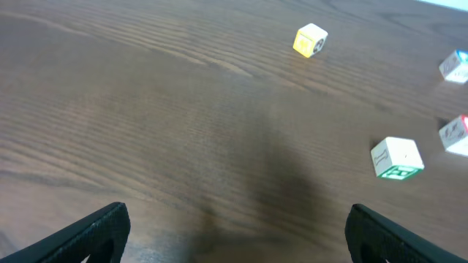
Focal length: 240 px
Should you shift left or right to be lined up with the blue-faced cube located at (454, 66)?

Right, judging by the image.

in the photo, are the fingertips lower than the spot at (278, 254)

No.

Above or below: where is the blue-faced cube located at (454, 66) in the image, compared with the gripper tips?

In the image, the blue-faced cube located at (454, 66) is above the gripper tips.

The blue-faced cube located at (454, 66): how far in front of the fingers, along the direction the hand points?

About 0.269 m.

